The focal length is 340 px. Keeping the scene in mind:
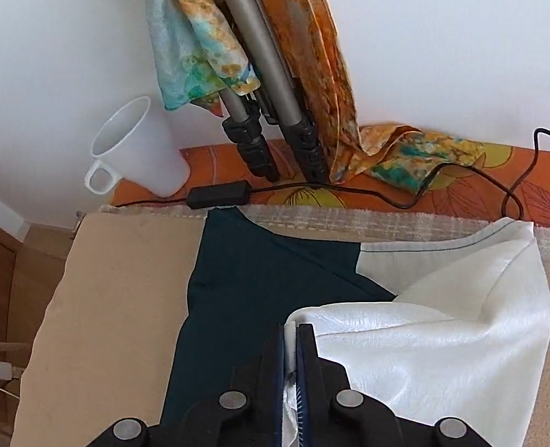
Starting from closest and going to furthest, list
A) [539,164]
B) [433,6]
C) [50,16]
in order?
[433,6] → [539,164] → [50,16]

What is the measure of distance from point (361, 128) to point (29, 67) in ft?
1.387

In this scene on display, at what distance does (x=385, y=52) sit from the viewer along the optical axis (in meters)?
0.213

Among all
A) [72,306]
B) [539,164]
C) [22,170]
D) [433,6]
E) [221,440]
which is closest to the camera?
[221,440]

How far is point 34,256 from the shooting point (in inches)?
44.85

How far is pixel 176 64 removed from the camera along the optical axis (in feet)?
0.634

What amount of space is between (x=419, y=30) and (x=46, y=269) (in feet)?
4.389

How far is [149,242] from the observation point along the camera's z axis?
32.7 cm

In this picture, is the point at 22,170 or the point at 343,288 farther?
the point at 22,170

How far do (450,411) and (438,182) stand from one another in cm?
17.8

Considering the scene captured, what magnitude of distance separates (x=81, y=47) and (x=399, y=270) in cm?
37.1

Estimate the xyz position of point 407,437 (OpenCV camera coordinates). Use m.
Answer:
(0.029, 0.047, 0.059)

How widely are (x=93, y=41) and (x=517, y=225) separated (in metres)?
0.406

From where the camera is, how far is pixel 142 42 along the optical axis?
0.265 metres

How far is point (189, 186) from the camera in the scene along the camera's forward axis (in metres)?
0.367

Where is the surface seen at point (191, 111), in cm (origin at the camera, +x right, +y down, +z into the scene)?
(-9.1, -12.3, 34.6)

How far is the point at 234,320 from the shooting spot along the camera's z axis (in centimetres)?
23.5

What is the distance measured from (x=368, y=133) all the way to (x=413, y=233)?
0.101 m

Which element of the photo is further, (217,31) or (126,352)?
(126,352)

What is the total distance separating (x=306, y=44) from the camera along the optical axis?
19.5 cm

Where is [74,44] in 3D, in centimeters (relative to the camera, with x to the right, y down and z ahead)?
(-21.5, -19.7, 27.6)

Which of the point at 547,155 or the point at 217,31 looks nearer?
the point at 217,31

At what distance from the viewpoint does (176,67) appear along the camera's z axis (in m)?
0.196
